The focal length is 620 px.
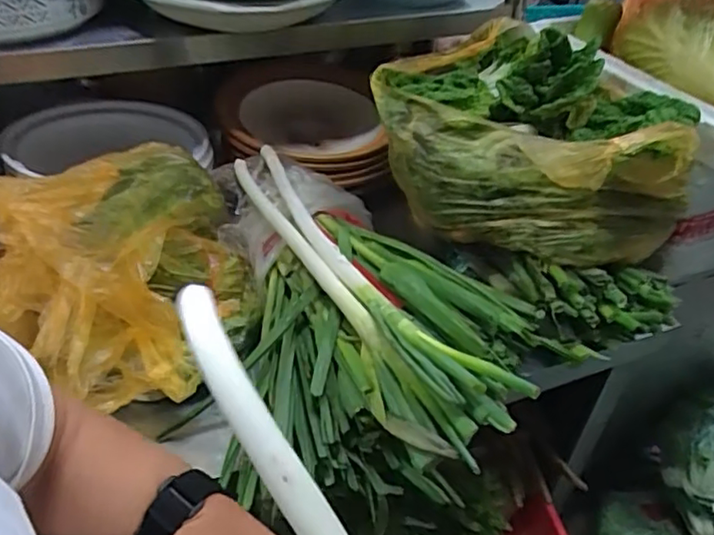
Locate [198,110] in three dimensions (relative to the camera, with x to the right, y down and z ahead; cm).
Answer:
(-29.6, -29.4, 114.5)

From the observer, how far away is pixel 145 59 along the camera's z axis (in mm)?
880

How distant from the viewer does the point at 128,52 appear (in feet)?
2.853

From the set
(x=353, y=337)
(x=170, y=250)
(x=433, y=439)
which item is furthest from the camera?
(x=170, y=250)

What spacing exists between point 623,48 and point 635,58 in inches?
1.03

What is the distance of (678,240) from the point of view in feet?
3.005

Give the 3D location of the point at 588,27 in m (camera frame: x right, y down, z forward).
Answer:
(0.416, -0.431, 1.109)

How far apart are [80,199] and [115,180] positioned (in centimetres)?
5.3

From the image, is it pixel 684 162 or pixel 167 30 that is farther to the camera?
pixel 167 30

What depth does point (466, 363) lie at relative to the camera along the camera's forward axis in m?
0.579

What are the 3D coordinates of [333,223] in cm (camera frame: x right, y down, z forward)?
(-3.2, -6.0, 84.0)

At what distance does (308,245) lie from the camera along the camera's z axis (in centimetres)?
76.4

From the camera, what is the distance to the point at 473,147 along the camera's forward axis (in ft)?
2.713

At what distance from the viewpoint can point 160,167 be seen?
0.798 metres

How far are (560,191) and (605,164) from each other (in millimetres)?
128

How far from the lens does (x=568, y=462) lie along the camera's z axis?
110.1cm

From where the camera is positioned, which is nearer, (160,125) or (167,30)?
(167,30)

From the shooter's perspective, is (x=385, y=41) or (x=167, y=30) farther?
(x=385, y=41)

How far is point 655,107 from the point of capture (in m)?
0.781

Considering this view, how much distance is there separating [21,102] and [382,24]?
694 millimetres

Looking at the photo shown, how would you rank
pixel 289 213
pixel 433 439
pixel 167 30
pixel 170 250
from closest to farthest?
1. pixel 433 439
2. pixel 170 250
3. pixel 289 213
4. pixel 167 30

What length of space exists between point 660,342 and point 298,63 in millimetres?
794

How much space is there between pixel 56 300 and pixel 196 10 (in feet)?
1.439
